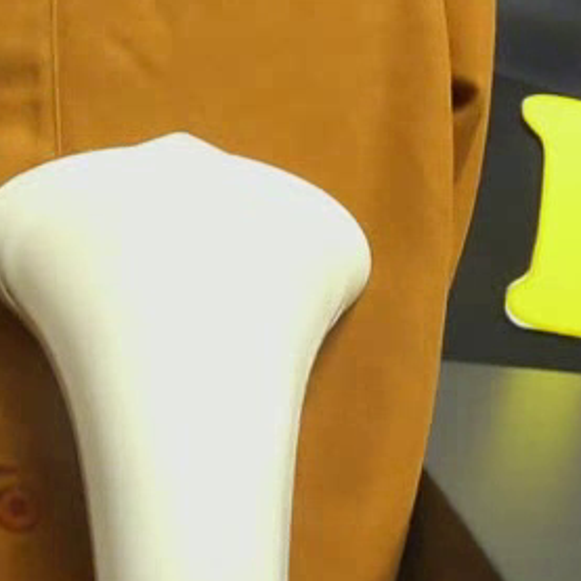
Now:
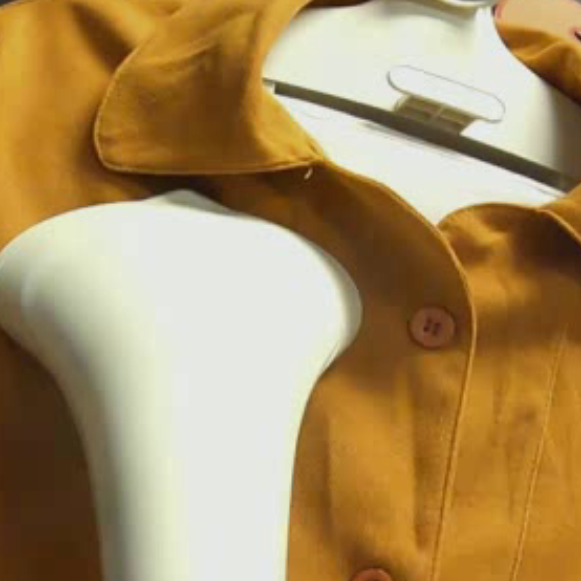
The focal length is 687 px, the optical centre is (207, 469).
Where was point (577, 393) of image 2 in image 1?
out of view
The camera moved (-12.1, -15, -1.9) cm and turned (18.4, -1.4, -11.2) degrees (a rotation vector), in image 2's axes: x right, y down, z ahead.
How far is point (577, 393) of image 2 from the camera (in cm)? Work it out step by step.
Same point in image 1: out of view, so can't triangulate
Depth ≈ 21.6 cm
